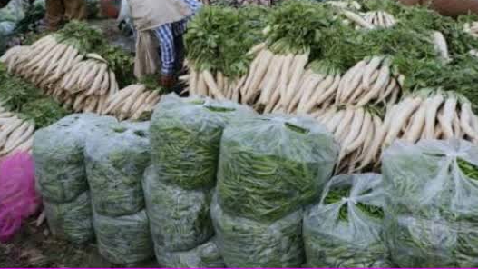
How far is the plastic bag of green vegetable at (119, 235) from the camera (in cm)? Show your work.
Opposite edges: (95, 238), (151, 238)
Real size ≈ 29.6 cm
Size in pixels = 151 − 95 = 56 px
Focal length ≈ 610 px
Depth = focal length × real size / size in pixels = 610 × 29.6 / 56 = 322.4 cm
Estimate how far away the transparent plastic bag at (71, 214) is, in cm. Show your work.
Opposite edges: (83, 192), (83, 243)
Real size ≈ 28.6 cm
Size in pixels = 243 − 192 = 51 px
Depth = focal length × real size / size in pixels = 610 × 28.6 / 51 = 342.1 cm
